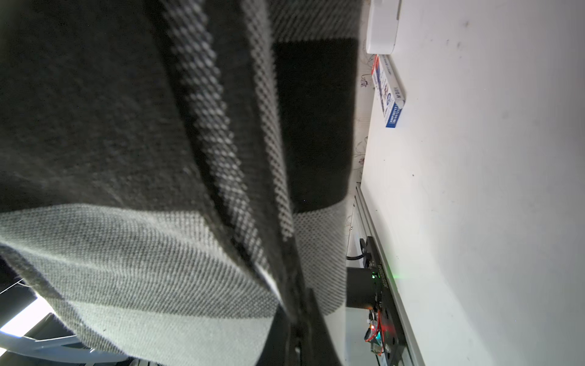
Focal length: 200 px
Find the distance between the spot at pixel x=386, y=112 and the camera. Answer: Around 13.3 in.
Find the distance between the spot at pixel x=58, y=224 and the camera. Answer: Around 3.1 in.
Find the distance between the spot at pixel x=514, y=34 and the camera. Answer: Around 5.2 in.
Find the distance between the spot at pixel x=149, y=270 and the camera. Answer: Around 3.3 in.
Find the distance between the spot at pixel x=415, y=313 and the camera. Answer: Around 9.7 in.
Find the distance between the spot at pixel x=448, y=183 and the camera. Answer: Around 7.6 in.
